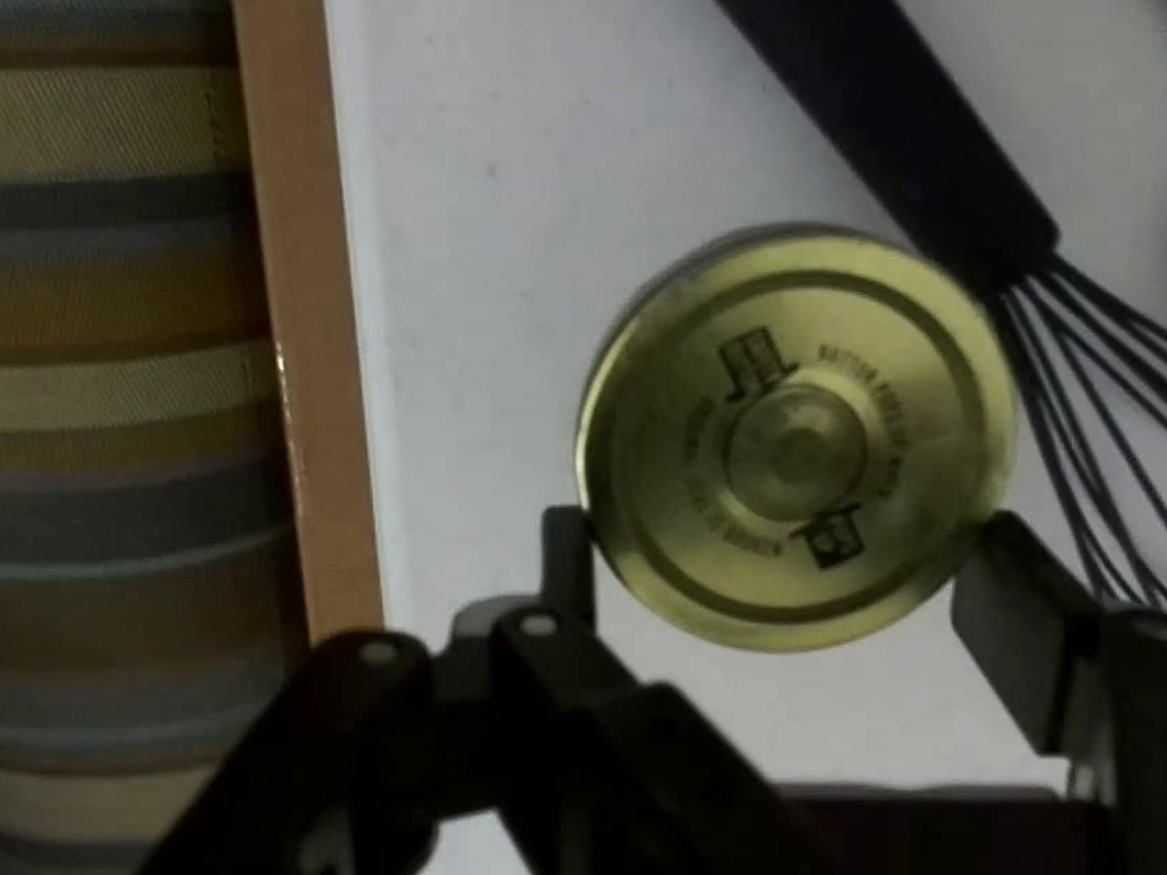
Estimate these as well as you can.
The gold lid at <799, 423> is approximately 0.06 m in width.
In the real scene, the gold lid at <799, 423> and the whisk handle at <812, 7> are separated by 0.07 m, point to point.
